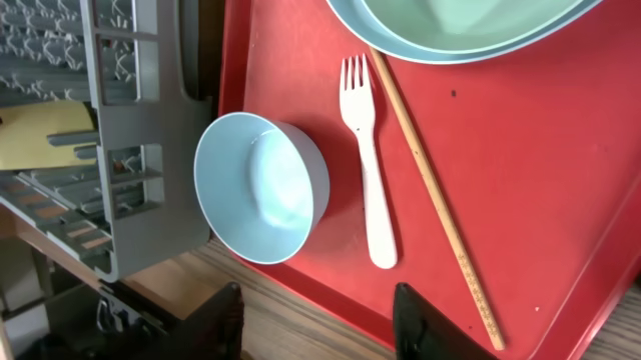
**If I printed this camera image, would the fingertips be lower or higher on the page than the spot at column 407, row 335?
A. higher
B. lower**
A

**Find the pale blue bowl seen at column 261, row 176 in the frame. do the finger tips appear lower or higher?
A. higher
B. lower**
B

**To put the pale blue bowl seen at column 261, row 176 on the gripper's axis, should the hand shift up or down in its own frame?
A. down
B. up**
A

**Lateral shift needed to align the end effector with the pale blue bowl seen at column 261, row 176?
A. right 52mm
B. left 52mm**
B

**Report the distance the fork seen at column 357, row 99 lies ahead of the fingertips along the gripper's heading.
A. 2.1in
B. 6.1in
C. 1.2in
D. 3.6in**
B

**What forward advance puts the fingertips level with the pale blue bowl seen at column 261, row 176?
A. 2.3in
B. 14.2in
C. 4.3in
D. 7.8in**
D

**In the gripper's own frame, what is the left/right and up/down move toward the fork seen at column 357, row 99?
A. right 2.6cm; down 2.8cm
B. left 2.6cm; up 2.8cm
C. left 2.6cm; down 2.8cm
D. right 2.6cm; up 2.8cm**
D

